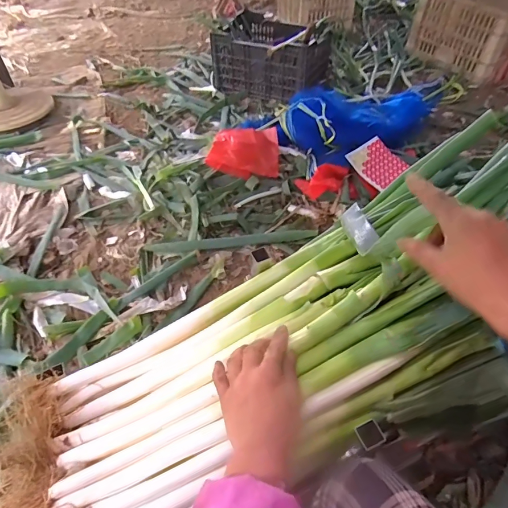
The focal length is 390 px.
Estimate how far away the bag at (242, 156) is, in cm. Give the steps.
Endpoints: (206, 156), (279, 156)
True size ≈ 26.1 cm
Size in the image = 279 − 206 = 73 px
Distance from the camera = focal length × true size / size in the image = 390 × 26.1 / 73 = 139.4 cm
